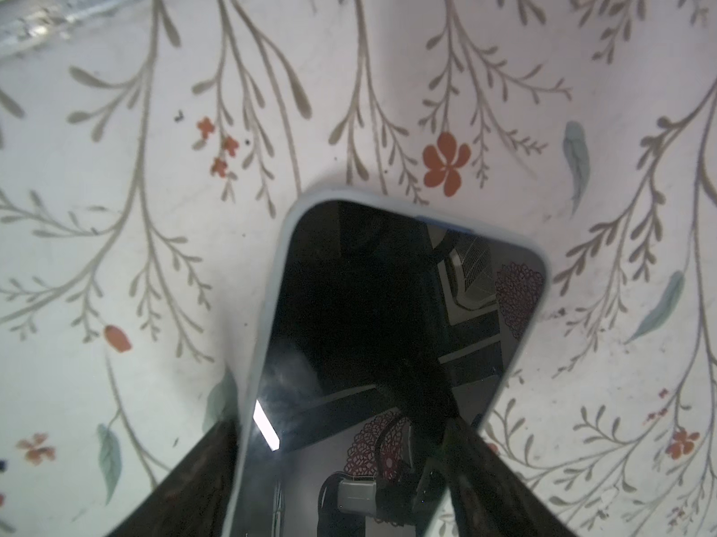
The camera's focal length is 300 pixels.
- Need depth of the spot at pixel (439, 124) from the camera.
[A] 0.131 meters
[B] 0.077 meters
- B
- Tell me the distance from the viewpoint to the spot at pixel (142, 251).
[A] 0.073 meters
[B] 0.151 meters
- A
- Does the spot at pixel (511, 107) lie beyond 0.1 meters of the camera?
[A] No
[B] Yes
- A
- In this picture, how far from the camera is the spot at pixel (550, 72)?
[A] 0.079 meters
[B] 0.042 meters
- A
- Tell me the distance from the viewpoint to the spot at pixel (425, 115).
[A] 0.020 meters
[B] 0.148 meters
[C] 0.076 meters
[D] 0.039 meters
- C
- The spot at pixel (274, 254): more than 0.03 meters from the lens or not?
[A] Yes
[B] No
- A
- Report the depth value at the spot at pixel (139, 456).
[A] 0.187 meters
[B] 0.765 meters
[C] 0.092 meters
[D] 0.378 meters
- C
